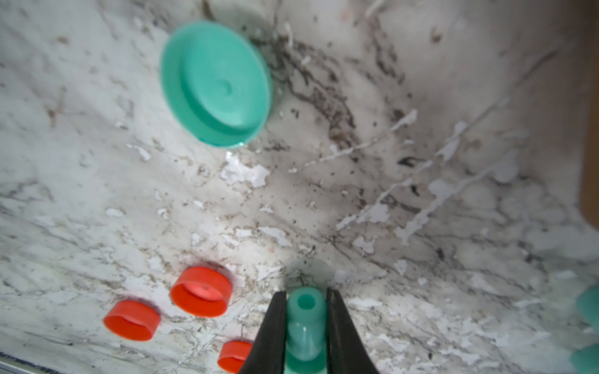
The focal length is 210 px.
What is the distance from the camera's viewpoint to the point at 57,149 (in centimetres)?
7.0

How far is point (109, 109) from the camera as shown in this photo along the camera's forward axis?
0.062m

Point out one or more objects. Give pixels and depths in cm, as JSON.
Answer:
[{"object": "teal cap", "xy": [215, 83], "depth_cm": 5.6}, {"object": "teal stamp", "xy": [304, 327], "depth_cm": 7.9}]

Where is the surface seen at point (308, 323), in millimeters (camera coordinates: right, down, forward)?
(3, 48, 79)

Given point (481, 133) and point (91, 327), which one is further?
point (91, 327)

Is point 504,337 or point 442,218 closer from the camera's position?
point 442,218

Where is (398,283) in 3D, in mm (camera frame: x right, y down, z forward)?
(43, 40, 93)

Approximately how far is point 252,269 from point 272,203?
3.7cm

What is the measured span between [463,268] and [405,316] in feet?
0.128

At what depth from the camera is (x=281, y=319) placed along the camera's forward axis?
77 millimetres

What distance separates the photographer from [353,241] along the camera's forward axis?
0.082 metres

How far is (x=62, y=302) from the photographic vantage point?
0.122m

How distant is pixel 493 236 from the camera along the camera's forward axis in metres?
0.077

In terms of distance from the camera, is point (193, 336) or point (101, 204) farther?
point (193, 336)

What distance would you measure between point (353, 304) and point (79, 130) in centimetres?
12.6

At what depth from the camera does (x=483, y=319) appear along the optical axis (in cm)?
10.4

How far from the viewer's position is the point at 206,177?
72mm

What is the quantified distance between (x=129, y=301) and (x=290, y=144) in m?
0.127
